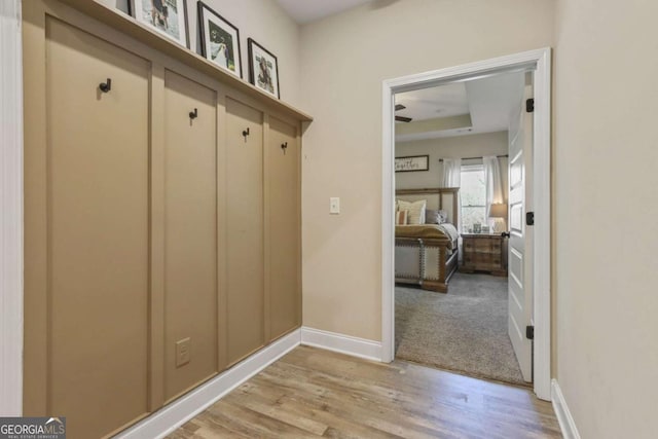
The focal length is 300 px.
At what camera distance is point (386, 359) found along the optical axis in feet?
6.97

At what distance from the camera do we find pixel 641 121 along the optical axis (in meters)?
0.76

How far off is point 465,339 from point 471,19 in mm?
2335

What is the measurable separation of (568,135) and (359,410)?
1.71 m

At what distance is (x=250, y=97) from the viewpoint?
1.92 meters

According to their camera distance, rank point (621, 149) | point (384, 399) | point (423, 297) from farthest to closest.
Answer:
1. point (423, 297)
2. point (384, 399)
3. point (621, 149)

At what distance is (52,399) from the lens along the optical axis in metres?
1.06

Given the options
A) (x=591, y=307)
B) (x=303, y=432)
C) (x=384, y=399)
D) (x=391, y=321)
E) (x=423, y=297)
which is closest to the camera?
(x=591, y=307)

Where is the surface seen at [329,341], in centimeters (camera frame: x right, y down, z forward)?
(0, 95, 235)

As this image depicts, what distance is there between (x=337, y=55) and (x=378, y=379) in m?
2.30

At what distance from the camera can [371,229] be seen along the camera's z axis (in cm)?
219

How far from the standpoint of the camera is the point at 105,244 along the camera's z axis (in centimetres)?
122

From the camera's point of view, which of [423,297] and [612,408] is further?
[423,297]

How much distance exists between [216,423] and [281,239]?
117cm

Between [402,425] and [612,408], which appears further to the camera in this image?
[402,425]

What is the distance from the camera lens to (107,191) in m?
1.22

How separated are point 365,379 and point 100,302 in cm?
149

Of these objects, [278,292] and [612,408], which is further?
[278,292]

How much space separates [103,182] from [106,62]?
1.59 ft

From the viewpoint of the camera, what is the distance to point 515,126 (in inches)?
92.7

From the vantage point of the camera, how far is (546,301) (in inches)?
67.0

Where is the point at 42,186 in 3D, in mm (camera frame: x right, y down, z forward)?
(-969, -111, 1030)

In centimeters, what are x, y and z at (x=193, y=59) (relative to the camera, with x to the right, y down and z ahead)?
(-65, -77, 146)
